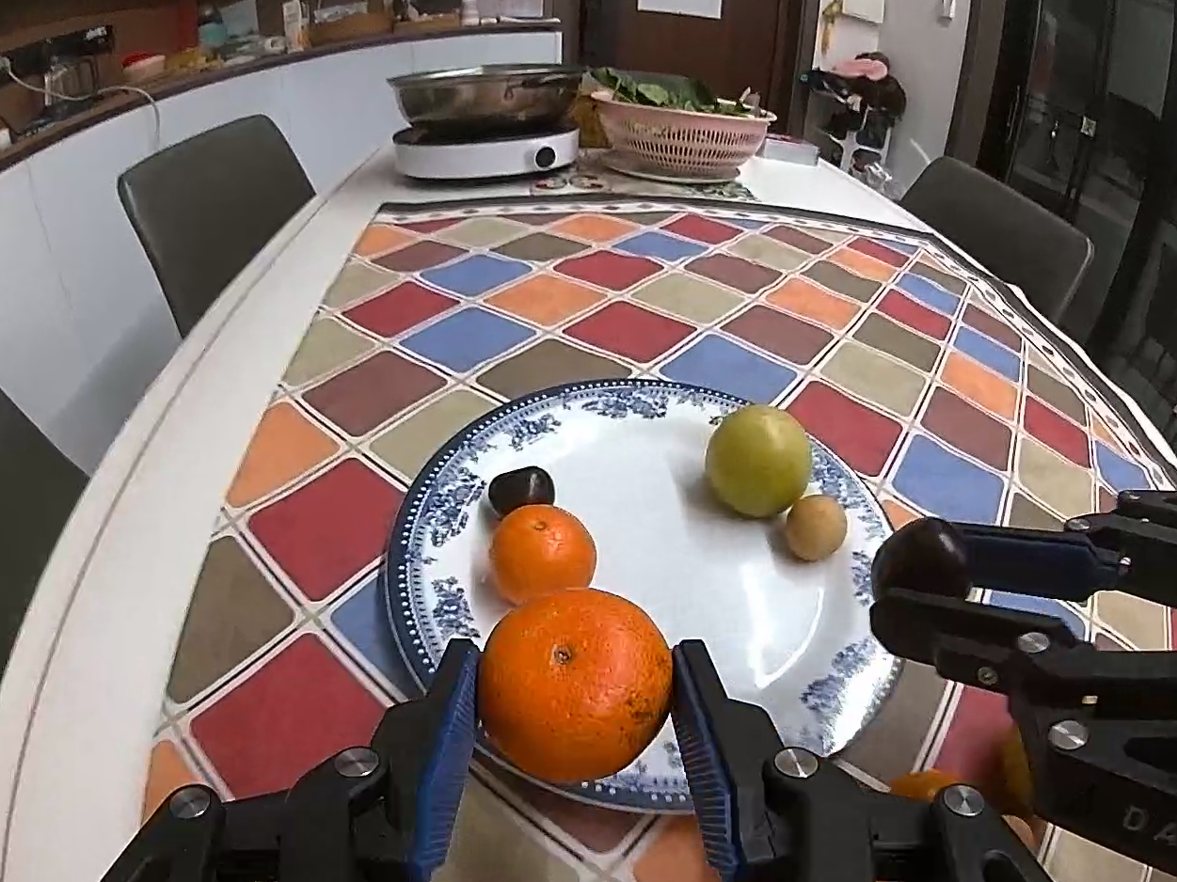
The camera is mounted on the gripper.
(1) If this photo were printed across a two-page spread, which page would the blue-rimmed white plate seen at (782, 626) be on, left or right?
(A) right
(B) left
Solution: A
(2) If two balls were rolled at equal speed straight from the camera, one to the big yellow-green fruit seen at (756, 452) and one to the large orange seen at (573, 677), which object would be hit first, the large orange seen at (573, 677) or the big yellow-green fruit seen at (756, 452)?
(A) the large orange
(B) the big yellow-green fruit
Solution: A
(3) In a depth visualization where nearer surfaces are drawn brighter, which would appear darker, the big yellow-green fruit seen at (756, 452) or the large orange seen at (573, 677)?
(A) the large orange
(B) the big yellow-green fruit
Solution: B
